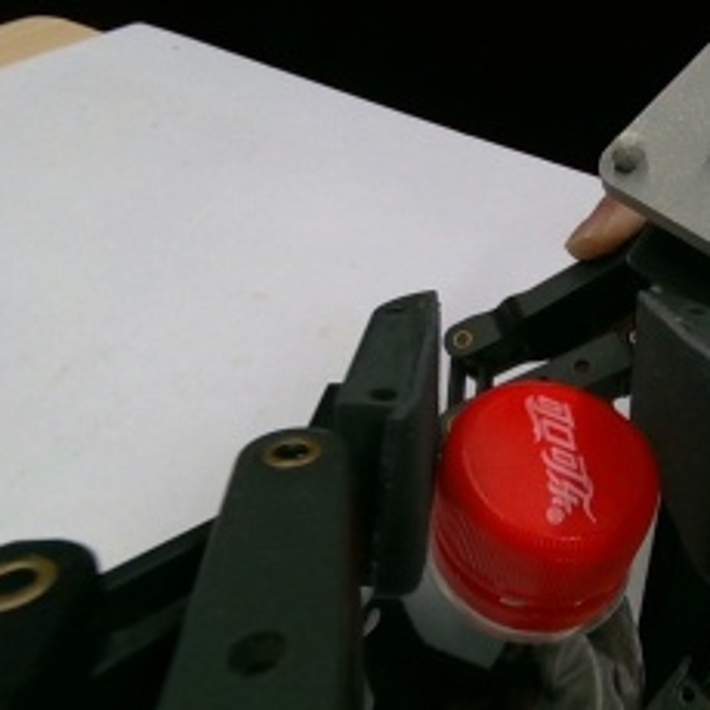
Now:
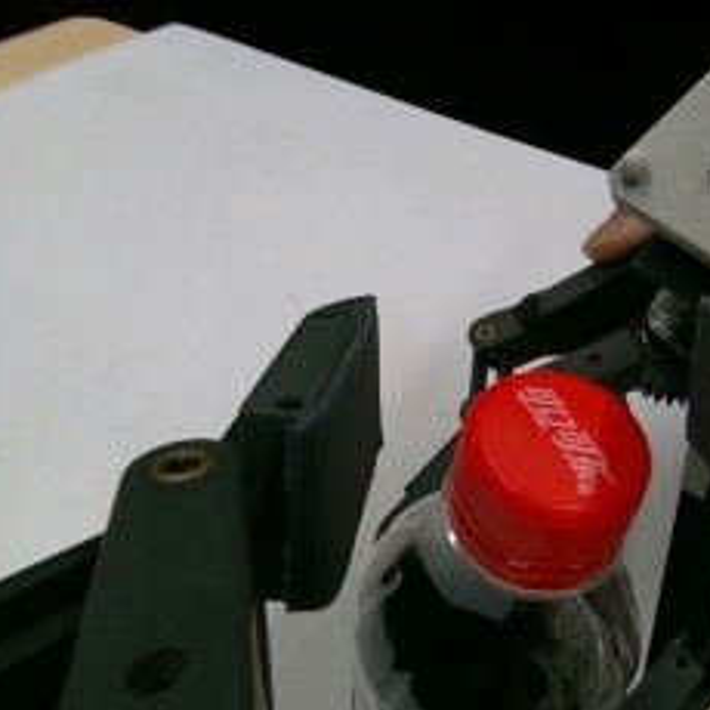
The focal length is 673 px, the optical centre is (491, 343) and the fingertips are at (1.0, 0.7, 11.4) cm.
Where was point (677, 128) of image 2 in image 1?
[674, 107]
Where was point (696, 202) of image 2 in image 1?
[697, 188]
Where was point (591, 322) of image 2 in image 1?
[575, 325]
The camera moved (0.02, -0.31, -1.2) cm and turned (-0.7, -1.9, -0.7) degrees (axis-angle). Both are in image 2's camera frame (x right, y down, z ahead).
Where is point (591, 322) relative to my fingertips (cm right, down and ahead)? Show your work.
Same point in image 1: (575, 325)
Lens distortion: small
Corrected for the turn = (575, 325) rotated by (0.7, 1.9, 0.7) degrees = (598, 318)
Shift in x = 598 - 591 = 7 px, too small to triangulate
Depth by eye ~ 20.9 cm
Right of the camera = (x - centre x) * depth / focal length = (591 - 491) * 20.9 / 673 = 3.1 cm
Down from the camera = (y - centre y) * depth / focal length = (322 - 343) * 20.9 / 673 = -0.7 cm
From the fingertips = (right, down, depth) - fingertips = (3.1, -0.7, 20.9) - (1.0, 0.7, 11.4) = (2.1, -1.4, 9.5) cm
Between the fingers? no
